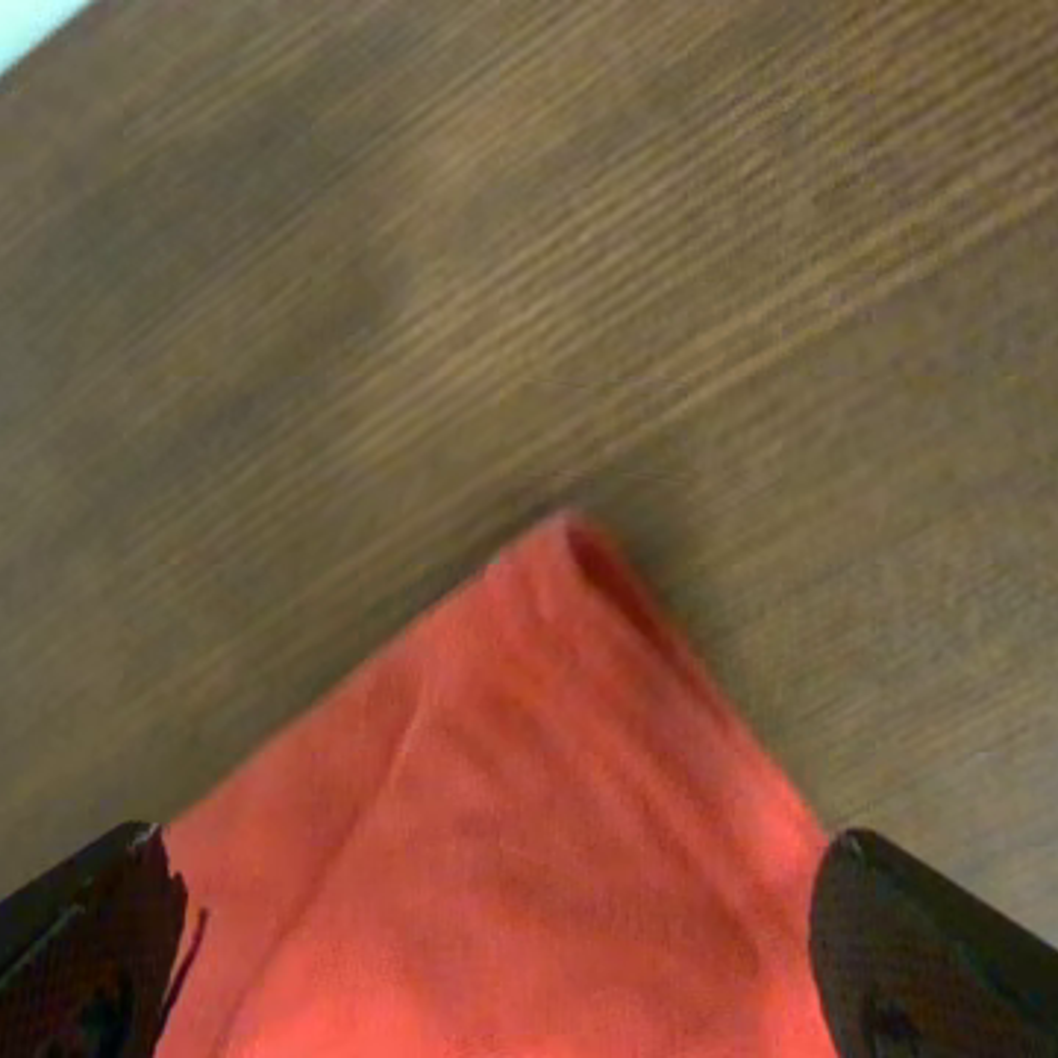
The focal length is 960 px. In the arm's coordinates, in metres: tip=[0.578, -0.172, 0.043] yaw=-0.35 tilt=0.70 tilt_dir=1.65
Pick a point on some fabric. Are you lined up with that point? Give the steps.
Fabric: at (504, 856)
Where the gripper would land if it went straight down: (594, 829)
Offset right in the picture: about -0.014 m
Offset up in the picture: about -0.005 m
Picture right, in the arm's axes = (cos(yaw), sin(yaw)) = (cos(-0.35), sin(-0.35)) = (0.939, -0.343)
Picture up, in the arm's axes = (-sin(yaw), cos(yaw)) = (0.343, 0.939)
Move = offset right * picture right + offset up * picture up = -0.014 * (0.939, -0.343) + (-0.005) * (0.343, 0.939) = (-0.015, 0.000) m
Target = tip + move = (0.578, -0.172) + (-0.015, 0.000) = (0.563, -0.172) m
Length of the move = sqrt((-0.015)^2 + 0.000^2) = 0.015 m
Lined up (within 0.02 m)? 0.015 < 0.02, so yes
